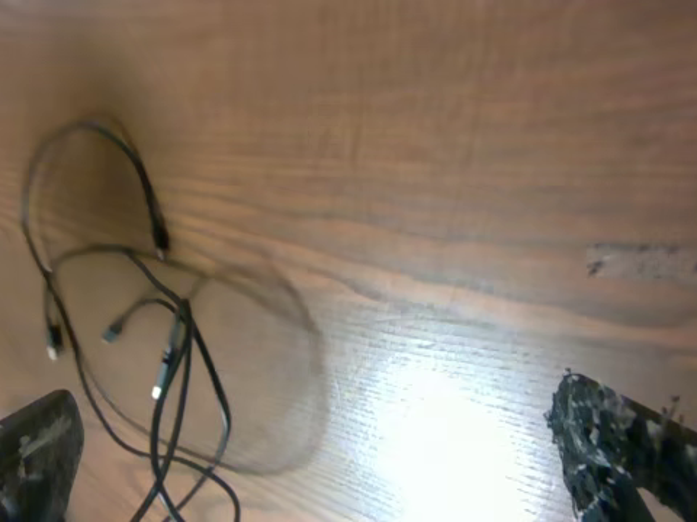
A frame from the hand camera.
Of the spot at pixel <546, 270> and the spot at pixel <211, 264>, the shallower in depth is the spot at pixel <546, 270>.
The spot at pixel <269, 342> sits 34.2 cm from the camera.
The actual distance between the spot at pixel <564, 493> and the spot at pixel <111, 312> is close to 37.9 cm.
